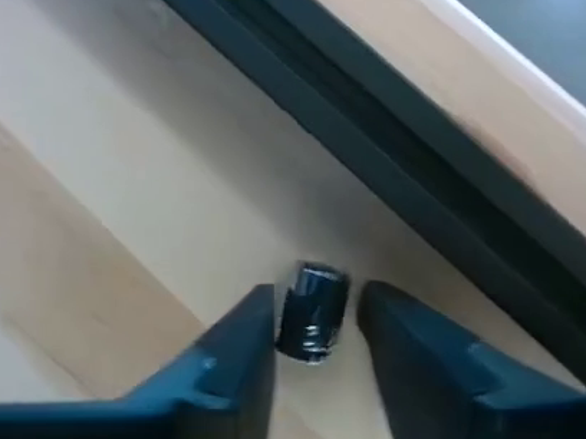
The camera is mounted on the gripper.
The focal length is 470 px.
farther from lens, point (25, 10) or the black rail near (441, 188) ... point (25, 10)
depth reading for point (400, 299) (m) ... 0.096
